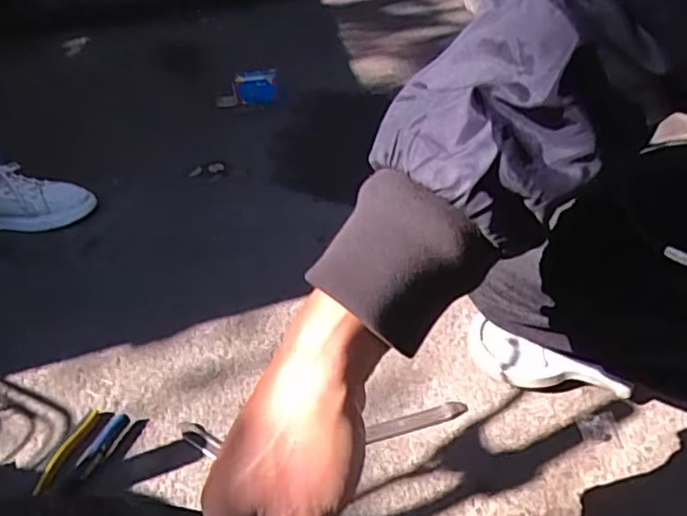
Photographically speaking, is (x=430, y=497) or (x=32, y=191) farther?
(x=32, y=191)

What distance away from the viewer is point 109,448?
65.4 centimetres

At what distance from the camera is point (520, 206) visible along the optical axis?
289mm

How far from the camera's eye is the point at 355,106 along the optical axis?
57.04 inches

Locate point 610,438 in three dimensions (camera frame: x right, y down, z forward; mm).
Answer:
(273, 185, 613)

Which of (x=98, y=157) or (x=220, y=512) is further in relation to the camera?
(x=98, y=157)

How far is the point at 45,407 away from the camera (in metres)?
0.713

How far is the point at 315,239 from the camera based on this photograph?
972 millimetres

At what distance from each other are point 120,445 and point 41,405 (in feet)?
0.431

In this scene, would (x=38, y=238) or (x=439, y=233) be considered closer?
(x=439, y=233)

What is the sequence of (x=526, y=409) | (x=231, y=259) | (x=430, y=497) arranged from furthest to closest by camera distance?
(x=231, y=259)
(x=526, y=409)
(x=430, y=497)

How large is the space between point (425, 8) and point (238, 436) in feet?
6.501

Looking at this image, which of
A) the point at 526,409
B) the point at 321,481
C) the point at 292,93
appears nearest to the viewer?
the point at 321,481

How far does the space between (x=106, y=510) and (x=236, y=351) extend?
23.9 centimetres

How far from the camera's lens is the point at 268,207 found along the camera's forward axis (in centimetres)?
101.5

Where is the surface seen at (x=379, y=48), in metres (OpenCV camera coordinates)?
(0.101, -0.594, 1.699)

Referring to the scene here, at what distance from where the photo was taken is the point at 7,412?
2.328 ft

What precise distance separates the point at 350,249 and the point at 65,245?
0.846m

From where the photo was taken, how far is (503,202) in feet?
0.938

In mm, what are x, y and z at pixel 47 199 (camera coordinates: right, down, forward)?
(-497, -98, 1005)

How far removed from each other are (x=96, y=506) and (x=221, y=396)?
172 mm

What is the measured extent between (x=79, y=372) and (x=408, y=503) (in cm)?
43.9

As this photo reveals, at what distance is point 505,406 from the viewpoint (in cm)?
65.9
